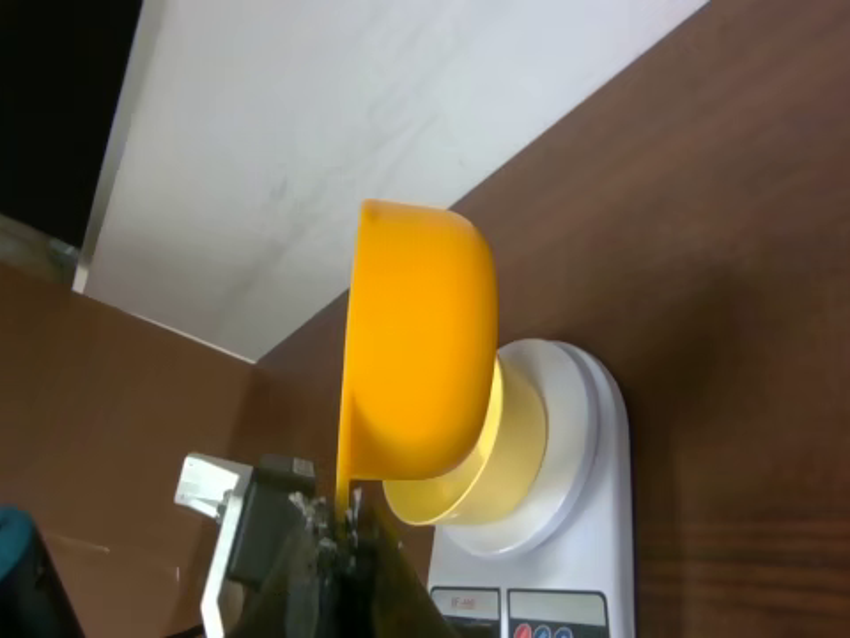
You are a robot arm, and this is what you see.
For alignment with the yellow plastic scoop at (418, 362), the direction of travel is right.
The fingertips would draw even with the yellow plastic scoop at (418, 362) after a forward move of 19 millimeters.
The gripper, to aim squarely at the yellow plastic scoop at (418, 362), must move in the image up.
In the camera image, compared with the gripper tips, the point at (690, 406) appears higher.
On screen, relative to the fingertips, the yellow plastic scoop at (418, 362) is higher.
